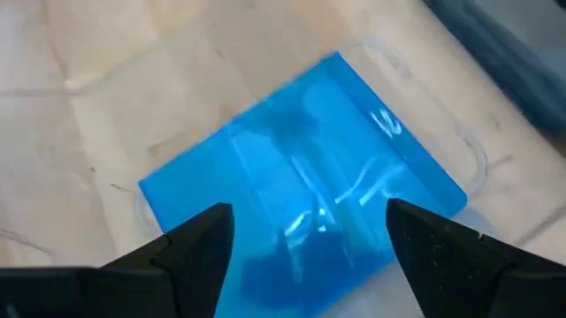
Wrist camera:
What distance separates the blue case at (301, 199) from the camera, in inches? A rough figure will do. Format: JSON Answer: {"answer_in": 8}
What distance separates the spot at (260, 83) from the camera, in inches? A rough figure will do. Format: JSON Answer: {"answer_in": 9}
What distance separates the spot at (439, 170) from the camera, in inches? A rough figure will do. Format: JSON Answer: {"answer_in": 8}
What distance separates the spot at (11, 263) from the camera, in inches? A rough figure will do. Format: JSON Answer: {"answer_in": 8}
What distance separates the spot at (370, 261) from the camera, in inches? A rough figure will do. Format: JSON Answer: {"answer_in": 7}
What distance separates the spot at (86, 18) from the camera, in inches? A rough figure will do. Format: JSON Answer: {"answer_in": 11}
